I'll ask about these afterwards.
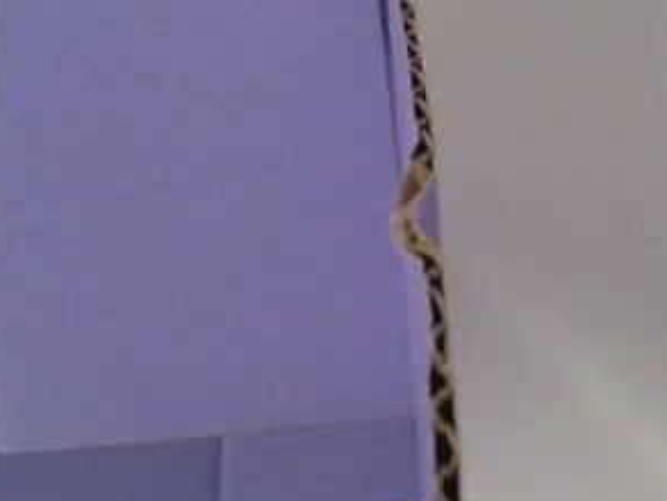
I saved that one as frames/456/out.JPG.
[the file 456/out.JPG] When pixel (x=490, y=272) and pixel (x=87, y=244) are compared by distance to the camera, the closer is pixel (x=87, y=244).
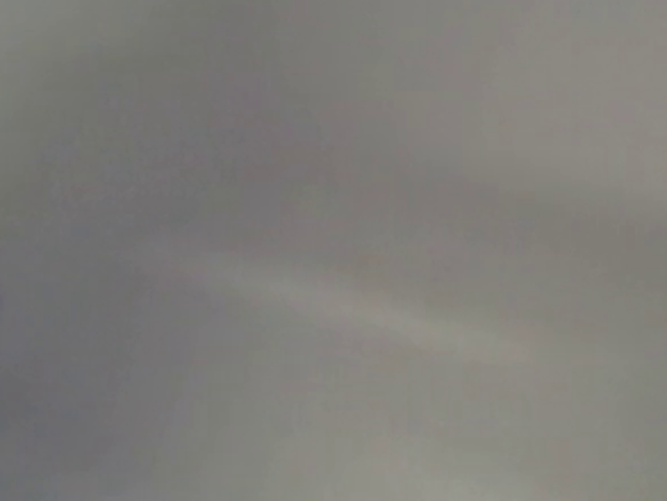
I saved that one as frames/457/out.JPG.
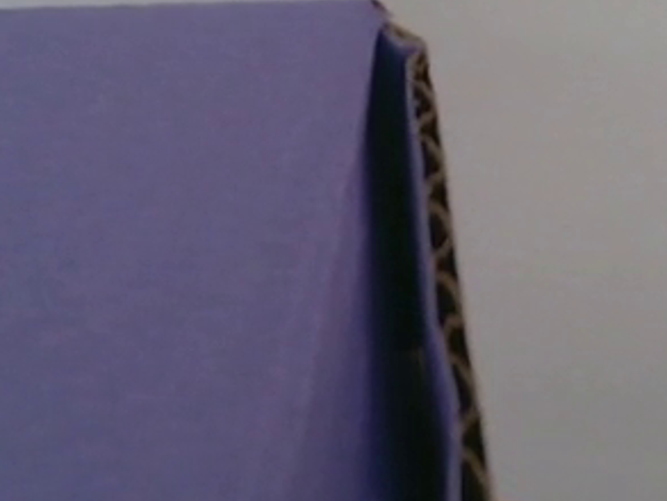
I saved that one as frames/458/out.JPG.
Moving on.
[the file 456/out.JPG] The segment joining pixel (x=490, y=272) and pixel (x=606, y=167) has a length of 6 cm.
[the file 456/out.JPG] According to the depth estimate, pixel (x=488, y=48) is 34 cm from the camera.
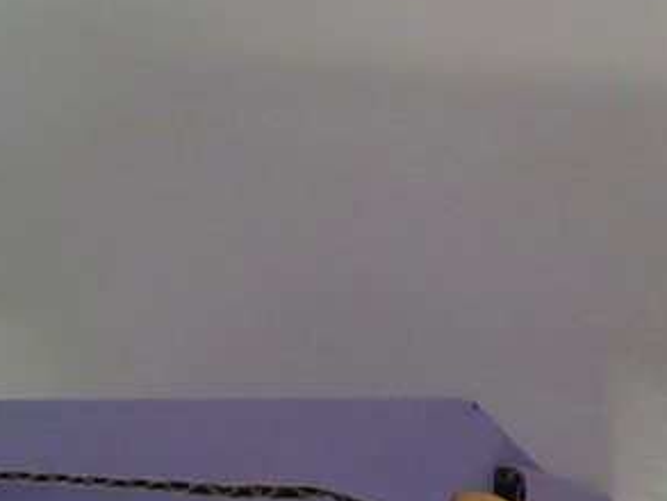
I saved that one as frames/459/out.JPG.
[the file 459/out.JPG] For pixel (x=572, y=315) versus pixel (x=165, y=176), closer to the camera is pixel (x=572, y=315).
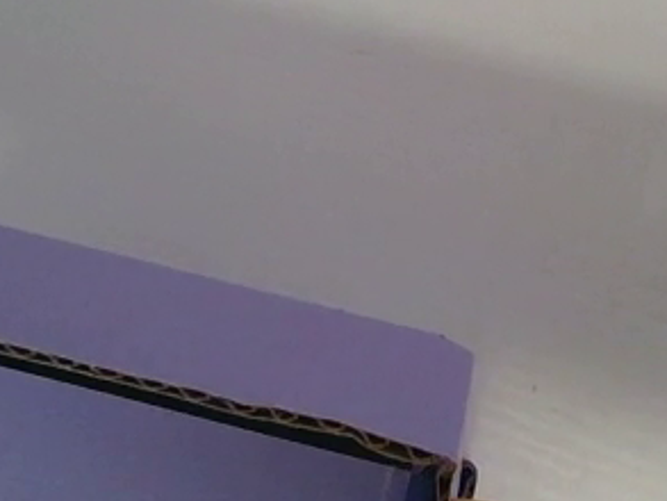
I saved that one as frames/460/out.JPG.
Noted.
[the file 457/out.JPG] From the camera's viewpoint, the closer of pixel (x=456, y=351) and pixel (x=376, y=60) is pixel (x=456, y=351).
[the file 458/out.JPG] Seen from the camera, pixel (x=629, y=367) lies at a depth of 21 cm.
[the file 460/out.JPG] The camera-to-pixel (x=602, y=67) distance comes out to 22 cm.
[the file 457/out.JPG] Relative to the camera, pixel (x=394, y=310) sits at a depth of 28 cm.
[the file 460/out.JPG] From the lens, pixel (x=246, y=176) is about 23 cm away.
